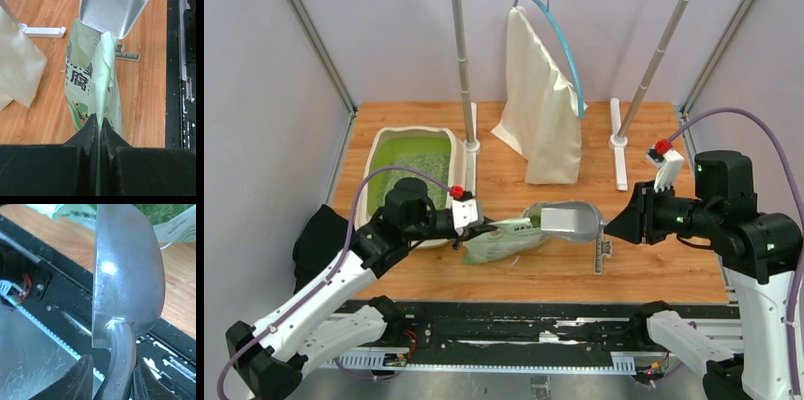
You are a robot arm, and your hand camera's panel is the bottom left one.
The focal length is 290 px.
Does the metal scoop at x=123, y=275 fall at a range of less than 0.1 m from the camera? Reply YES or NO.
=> NO
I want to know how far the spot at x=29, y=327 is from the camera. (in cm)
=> 67.5 cm
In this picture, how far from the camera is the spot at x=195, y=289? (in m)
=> 0.456 m
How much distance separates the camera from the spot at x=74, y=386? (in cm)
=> 9.9 cm
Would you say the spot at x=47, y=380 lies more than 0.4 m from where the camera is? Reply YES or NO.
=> YES
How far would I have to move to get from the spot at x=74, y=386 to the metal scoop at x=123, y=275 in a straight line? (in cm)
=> 6.4 cm
